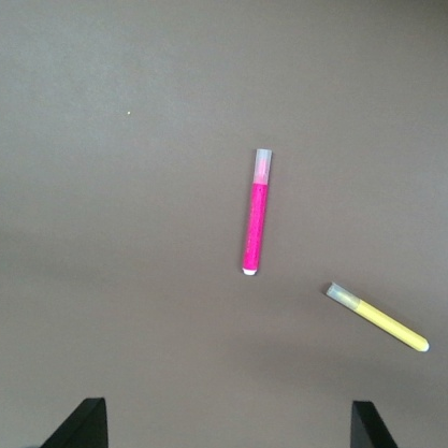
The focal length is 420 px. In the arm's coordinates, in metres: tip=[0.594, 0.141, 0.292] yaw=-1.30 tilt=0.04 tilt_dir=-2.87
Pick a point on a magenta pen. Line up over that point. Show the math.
Magenta pen: pixel (256, 213)
Where the gripper would land: (248, 273)
Offset right in the picture ≈ 0.008 m
Offset up in the picture ≈ 0.064 m
Picture right, in the arm's axes = (cos(yaw), sin(yaw)) = (cos(-1.30), sin(-1.30)) = (0.267, -0.964)
Picture up, in the arm's axes = (-sin(yaw), cos(yaw)) = (0.964, 0.267)
Move = offset right × picture right + offset up × picture up = 0.008 × (0.267, -0.964) + 0.064 × (0.964, 0.267) = (0.064, 0.009) m
Target = tip + move = (0.594, 0.141) + (0.064, 0.009) = (0.658, 0.150) m
Distance to move = √(0.064² + 0.009²) = 0.065 m
Lined up to begin with (within 0.02 m)? 0.065 ≥ 0.02, so no
